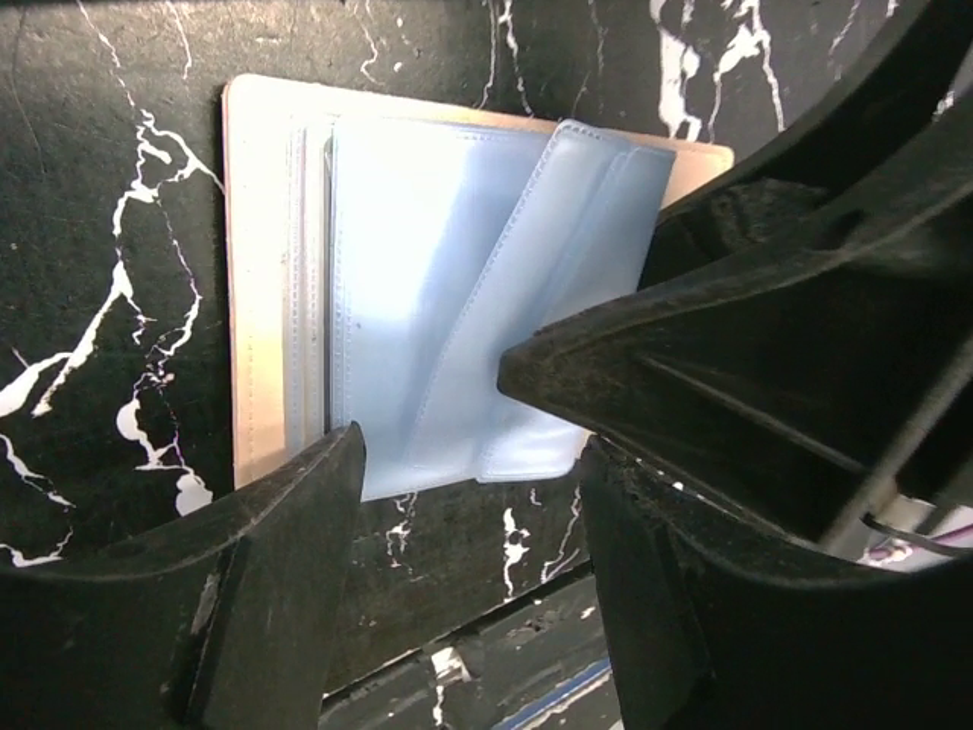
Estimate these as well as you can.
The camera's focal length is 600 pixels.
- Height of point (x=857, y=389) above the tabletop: 9.5 centimetres.
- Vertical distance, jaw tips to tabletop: 3.1 centimetres.
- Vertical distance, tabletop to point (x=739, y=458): 7.8 centimetres.
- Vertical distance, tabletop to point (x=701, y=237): 4.2 centimetres.
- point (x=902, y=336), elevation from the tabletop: 9.9 centimetres.
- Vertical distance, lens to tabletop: 14.1 centimetres.
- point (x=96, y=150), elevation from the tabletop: 0.0 centimetres.
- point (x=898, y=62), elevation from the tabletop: 7.1 centimetres.
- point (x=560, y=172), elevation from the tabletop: 2.4 centimetres.
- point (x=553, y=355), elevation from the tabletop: 4.5 centimetres.
